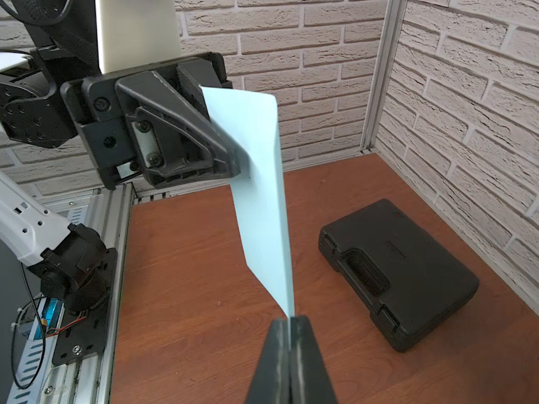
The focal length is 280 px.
### Moving the paper at (241, 110) horizontally to reach the black case at (412, 284): right or left?
Right

### Which vertical image direction gets the gripper lined up with the paper at (241, 110)?
Up

### Is the paper at (241, 110) closer to the camera than the black case at (412, 284)? Answer closer if so, farther if not.
Closer

